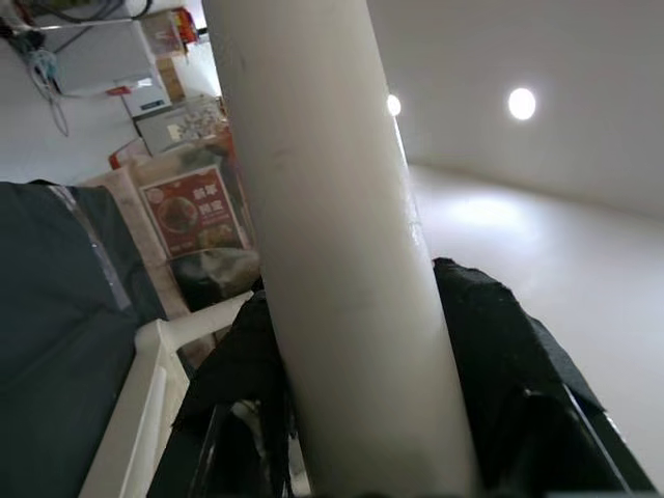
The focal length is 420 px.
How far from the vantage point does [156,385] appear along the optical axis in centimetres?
49.7

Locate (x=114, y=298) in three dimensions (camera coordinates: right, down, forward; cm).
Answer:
(-28.6, 6.6, 54.3)

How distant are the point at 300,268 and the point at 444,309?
0.088 ft

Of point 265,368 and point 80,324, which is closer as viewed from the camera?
point 265,368

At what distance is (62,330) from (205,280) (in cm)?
68.7

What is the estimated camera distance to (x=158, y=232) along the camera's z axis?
1.008m

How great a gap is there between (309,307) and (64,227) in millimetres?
513

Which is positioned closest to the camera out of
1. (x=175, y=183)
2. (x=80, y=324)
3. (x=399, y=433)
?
(x=399, y=433)

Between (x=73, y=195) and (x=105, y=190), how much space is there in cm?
18.3

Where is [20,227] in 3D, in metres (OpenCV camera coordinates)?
(-0.287, -0.018, 0.381)

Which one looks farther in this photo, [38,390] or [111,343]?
[111,343]

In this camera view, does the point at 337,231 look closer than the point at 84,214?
Yes

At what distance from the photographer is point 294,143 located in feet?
0.209

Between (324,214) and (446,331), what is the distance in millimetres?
28

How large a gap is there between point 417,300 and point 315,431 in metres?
0.025

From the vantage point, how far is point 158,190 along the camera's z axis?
0.996 meters

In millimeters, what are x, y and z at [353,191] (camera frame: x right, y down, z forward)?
(3, -8, 63)

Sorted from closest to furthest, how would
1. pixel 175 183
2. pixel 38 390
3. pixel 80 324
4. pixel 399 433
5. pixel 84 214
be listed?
pixel 399 433 < pixel 38 390 < pixel 80 324 < pixel 84 214 < pixel 175 183

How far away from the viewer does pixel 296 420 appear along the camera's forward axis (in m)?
0.067

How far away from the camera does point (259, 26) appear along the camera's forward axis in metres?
0.063

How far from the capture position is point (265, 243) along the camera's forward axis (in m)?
0.070

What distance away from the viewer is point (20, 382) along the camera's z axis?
29.4 centimetres

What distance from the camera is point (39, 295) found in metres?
0.366
